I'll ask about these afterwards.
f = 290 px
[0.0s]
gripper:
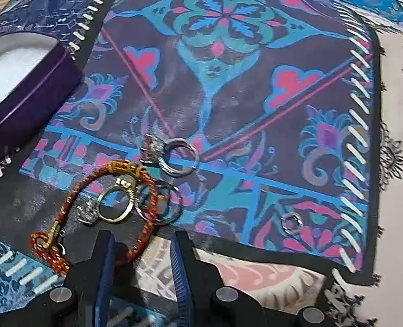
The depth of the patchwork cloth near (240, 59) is 0.158 meters.
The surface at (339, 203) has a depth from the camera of 0.136 meters.
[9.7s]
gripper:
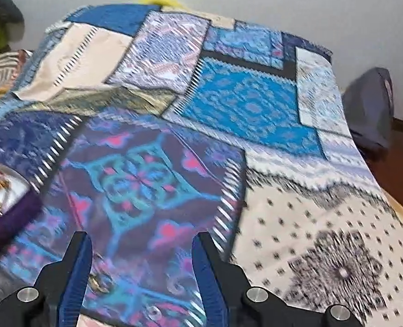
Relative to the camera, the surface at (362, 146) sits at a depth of 1.189 meters.
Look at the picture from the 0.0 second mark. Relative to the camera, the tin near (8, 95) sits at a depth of 0.128 meters.
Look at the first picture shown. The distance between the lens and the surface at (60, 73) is 0.153 meters.
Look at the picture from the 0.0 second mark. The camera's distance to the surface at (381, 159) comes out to 0.142 meters.
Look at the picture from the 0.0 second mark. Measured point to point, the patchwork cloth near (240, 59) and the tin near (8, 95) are 0.133 meters apart.
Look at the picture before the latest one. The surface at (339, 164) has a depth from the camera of 0.144 meters.
